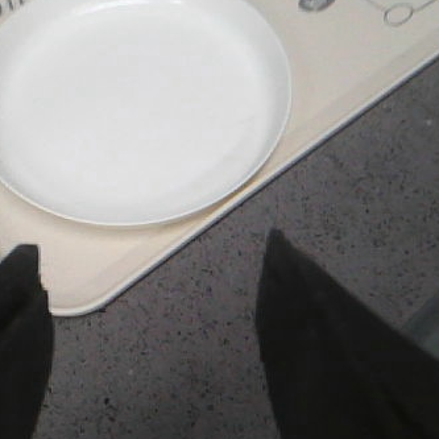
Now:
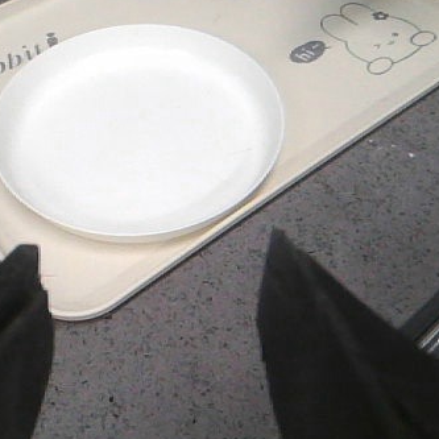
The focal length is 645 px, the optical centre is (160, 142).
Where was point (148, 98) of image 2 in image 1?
[142, 56]
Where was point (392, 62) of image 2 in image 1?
[411, 10]
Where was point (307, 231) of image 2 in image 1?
[314, 212]
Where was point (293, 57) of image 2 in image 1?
[302, 5]
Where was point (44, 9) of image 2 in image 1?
out of view
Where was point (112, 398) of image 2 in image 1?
[107, 400]
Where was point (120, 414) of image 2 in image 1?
[116, 417]
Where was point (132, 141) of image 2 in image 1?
[125, 109]
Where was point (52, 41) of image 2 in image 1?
out of view
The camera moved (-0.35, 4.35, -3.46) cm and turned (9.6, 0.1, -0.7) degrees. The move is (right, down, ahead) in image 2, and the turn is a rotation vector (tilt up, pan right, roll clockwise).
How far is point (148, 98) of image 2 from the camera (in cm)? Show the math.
Same point in image 1: (142, 56)
Lens distortion: small
With the camera's turn undone = (142, 56) rotated by (-9.6, -0.1, 0.7) degrees = (141, 164)
Disparity in y = 164 - 98 = 66 px
Pixels from centre = 164 - 142 = 22 px
Depth = (focal length * move down - pixels from centre * move ahead) / disparity = (645 * 4.35 - 22 * (-3.46)) / 66 = (2805.75 - (-76.12)) / 66 = 2881.87 / 66 = 43.7 cm
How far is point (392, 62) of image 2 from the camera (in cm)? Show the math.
Same point in image 1: (411, 10)
Lens distortion: small
With the camera's turn undone = (411, 10) rotated by (-9.6, -0.1, 0.7) degrees = (406, 123)
Disparity in y = 123 - 62 = 61 px
Pixels from centre = 123 - 142 = -19 px
Depth = (focal length * move down - pixels from centre * move ahead) / disparity = (645 * 4.35 - (-19) * (-3.46)) / 61 = (2805.75 - 65.74) / 61 = 2740.01 / 61 = 44.9 cm
